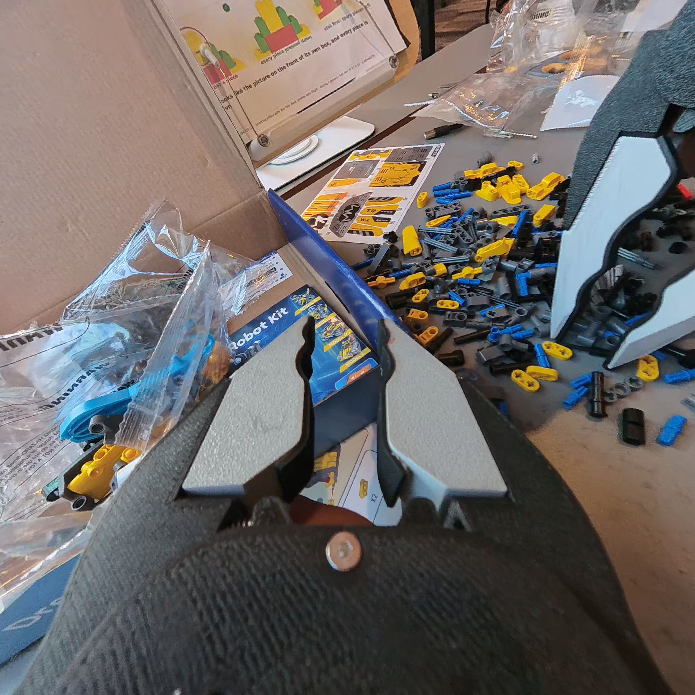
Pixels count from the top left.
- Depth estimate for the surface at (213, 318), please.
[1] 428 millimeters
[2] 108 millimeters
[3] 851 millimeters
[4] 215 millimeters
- 4
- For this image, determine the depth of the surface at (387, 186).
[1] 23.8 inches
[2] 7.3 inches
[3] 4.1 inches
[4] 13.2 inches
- 4
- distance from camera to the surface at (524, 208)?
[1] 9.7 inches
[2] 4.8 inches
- 1
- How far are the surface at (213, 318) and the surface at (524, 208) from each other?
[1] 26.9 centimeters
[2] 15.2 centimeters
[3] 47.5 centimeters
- 1
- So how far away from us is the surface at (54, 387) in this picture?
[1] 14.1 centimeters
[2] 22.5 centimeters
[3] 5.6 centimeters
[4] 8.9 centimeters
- 2
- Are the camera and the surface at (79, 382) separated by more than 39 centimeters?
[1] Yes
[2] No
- 2
